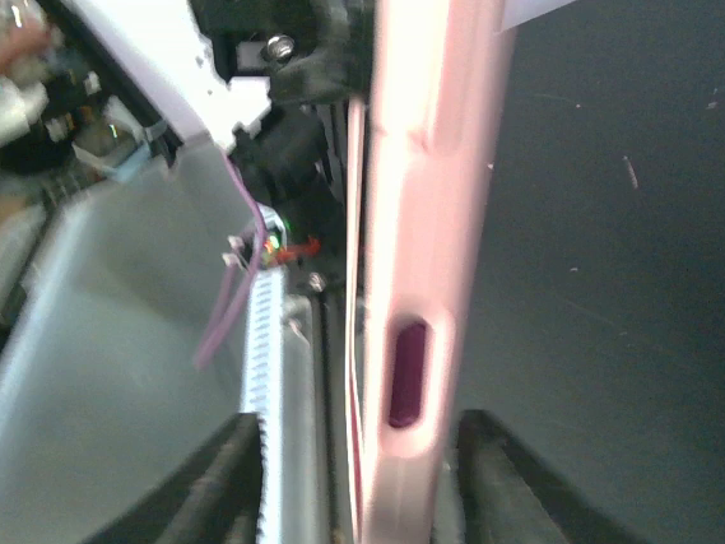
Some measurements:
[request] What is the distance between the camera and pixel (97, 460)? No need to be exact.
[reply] 0.48m
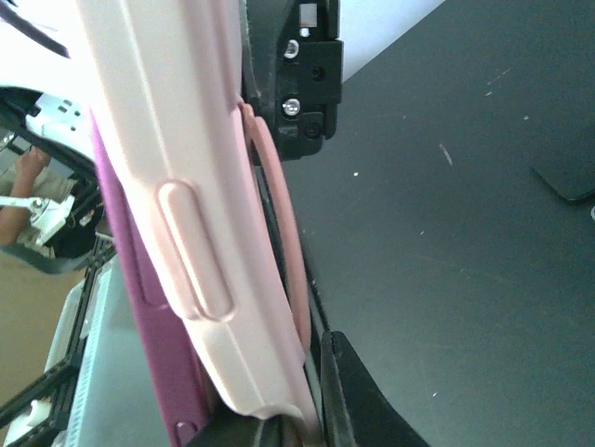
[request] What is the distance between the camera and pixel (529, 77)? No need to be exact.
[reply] 0.44m
